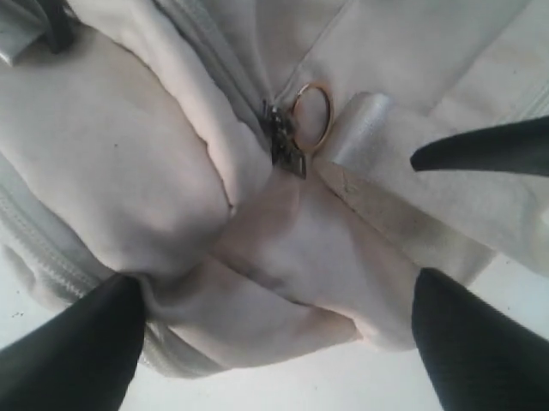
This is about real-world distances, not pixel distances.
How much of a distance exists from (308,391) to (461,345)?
0.657 ft

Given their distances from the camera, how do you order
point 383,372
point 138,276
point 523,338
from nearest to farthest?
1. point 523,338
2. point 138,276
3. point 383,372

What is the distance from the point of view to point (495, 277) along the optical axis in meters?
0.268

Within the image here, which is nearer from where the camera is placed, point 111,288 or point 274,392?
point 111,288

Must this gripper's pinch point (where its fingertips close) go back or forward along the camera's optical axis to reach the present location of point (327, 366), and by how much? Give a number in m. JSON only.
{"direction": "forward", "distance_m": 0.150}

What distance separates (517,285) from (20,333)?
33.9cm

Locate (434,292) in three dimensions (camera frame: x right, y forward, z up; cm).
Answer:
(4.0, 10.5, -2.6)

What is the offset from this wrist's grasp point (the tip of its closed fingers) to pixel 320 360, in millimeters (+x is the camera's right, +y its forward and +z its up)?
(28, 150, -79)

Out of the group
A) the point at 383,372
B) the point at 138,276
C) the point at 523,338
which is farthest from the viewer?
the point at 383,372

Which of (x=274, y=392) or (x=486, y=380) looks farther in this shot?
(x=274, y=392)

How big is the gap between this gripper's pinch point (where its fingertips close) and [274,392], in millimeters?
181

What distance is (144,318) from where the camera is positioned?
0.120 m

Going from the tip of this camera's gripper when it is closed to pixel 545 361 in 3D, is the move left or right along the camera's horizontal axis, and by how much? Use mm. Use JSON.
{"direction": "right", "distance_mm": 45}

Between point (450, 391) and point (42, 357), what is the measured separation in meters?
0.086

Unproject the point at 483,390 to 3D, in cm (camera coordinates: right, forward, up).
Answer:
(4.2, 8.4, -4.0)

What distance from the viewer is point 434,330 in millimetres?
106

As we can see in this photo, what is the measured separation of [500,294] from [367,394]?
10.4cm

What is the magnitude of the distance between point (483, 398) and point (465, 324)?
14 millimetres

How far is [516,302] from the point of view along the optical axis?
0.874 feet

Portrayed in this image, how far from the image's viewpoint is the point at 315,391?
0.880 feet

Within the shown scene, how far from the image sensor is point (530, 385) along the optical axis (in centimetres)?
6.9

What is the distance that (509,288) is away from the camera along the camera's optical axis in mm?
267

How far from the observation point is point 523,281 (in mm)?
266

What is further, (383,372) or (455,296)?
(383,372)

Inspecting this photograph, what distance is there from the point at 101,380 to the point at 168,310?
2.7 centimetres

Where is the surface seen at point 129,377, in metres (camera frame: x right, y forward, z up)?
(-0.037, 0.110, -0.049)

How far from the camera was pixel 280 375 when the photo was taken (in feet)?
0.892
